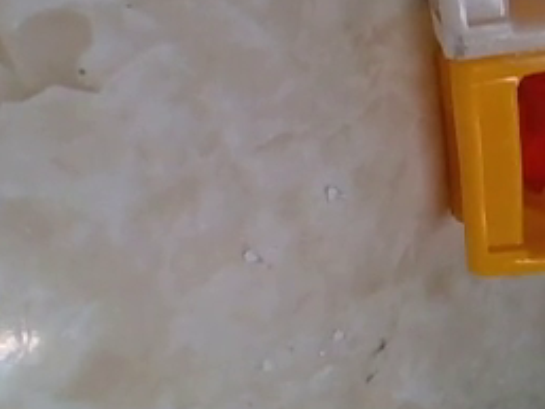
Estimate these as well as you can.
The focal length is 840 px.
From where this photo was taken, how far away is point column 363, row 401?
A: 22.2 centimetres B: 43.0 centimetres
B
So how far is point column 45, row 261 from point column 363, row 401?
A: 21.7 centimetres B: 10.2 centimetres
A
From the viewpoint of this shot, is point column 323, row 159 under 20 centimetres away?
A: No B: Yes
A
Point column 168, row 350 is how far from the camera?
A: 21.1 centimetres B: 31.8 centimetres
B
For this photo, is point column 497, row 361 or point column 45, row 261 closer to the camera?
A: point column 45, row 261 B: point column 497, row 361
A
Is point column 285, row 352 less than 30 centimetres from the camera?
A: Yes B: No
B
